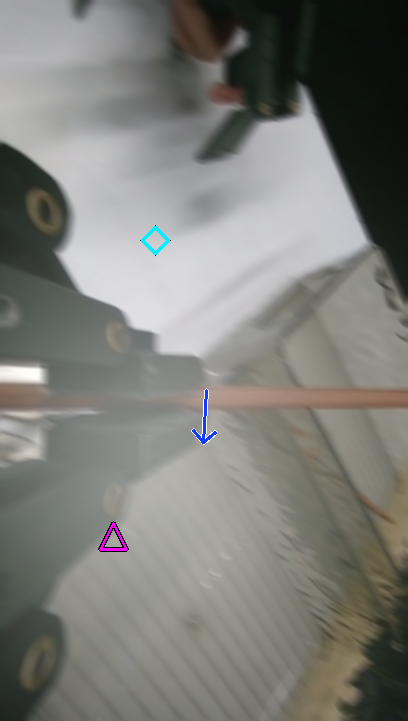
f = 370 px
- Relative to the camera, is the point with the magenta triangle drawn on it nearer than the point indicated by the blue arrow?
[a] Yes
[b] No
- [a] Yes
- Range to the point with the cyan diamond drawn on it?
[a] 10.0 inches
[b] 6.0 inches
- [a] 10.0 inches
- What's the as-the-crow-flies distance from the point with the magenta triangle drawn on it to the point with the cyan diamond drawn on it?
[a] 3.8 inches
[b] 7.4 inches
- [b] 7.4 inches
